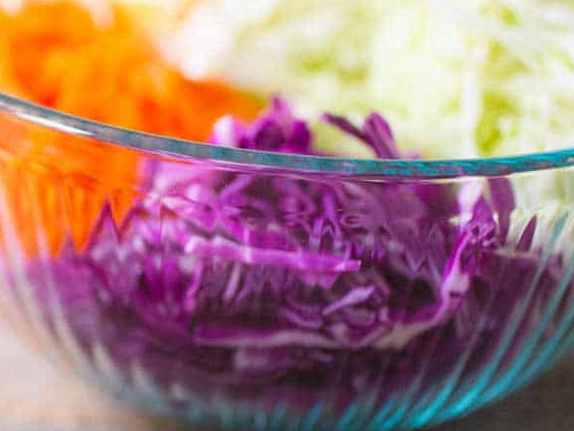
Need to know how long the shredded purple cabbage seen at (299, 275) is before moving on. About 0.129 m
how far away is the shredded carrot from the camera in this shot About 0.489 m
